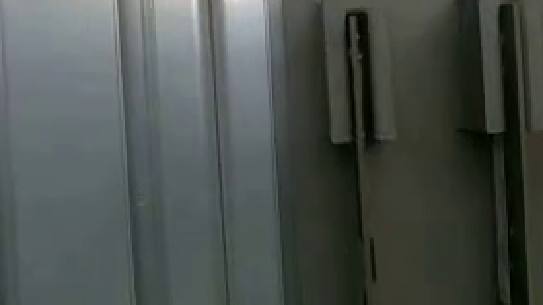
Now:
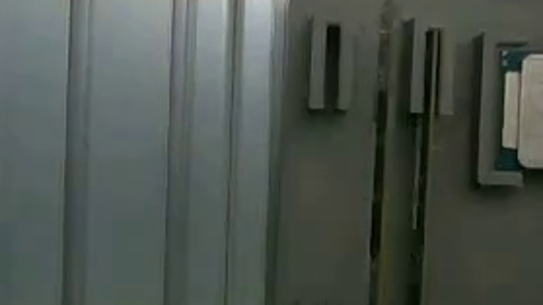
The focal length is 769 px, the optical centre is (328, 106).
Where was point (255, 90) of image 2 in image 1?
[251, 116]
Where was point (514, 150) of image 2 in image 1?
out of view
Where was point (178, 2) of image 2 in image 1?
out of view
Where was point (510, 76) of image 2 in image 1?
out of view
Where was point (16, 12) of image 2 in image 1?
out of view
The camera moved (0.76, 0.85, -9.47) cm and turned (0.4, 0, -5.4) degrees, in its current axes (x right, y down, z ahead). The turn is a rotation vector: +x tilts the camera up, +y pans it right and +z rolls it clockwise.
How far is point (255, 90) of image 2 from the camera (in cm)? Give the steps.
Same point in image 1: (251, 116)
Lens distortion: small
With the camera's turn undone = (251, 116) rotated by (-0.4, 0, 5.4) degrees = (250, 114)
Parallax in y = 114 - 90 = 24 px
Pixels from centre = 114 - 106 = 8 px
Depth = (focal length * move down - pixels from centre * move ahead) / parallax = (769 * 0.85 - 8 * (-9.47)) / 24 = (653.65 - (-75.76)) / 24 = 729.41 / 24 = 30.4 cm
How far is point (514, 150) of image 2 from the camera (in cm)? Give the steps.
Same point in image 1: out of view, so can't triangulate
Depth by eye: about 28.7 cm
